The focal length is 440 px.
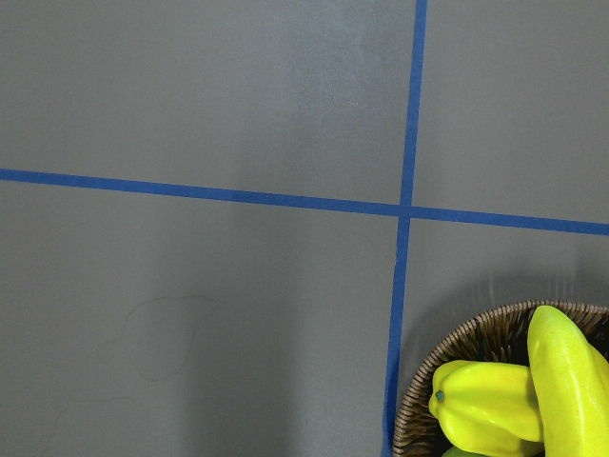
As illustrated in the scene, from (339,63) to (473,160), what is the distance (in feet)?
0.482

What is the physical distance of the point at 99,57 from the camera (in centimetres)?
40.1

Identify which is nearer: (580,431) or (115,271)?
(580,431)

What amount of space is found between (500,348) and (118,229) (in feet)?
1.098

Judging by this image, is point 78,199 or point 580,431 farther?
point 78,199

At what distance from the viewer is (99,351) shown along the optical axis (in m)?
0.375

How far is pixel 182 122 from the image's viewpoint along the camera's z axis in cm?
39.3

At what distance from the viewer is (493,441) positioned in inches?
11.43

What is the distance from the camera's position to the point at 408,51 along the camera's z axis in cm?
39.4

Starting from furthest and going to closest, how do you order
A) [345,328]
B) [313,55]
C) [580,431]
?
[313,55]
[345,328]
[580,431]

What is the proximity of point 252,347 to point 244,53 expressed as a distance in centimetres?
26.1

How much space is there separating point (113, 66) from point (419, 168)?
0.291 metres

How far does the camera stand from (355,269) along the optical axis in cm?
37.6

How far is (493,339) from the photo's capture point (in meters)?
0.340

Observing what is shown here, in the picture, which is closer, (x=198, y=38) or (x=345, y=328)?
(x=345, y=328)

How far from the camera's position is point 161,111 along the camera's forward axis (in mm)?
395

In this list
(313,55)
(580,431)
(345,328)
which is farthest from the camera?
(313,55)

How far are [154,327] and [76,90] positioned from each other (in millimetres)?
225

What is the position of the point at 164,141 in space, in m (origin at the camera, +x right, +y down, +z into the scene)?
(-0.126, -0.076, 0.392)

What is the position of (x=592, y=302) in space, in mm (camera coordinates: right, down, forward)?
(242, 63, 369)

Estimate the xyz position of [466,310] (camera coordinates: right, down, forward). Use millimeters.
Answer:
(137, 71, 371)

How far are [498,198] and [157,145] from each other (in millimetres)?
302

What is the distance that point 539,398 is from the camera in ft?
0.932
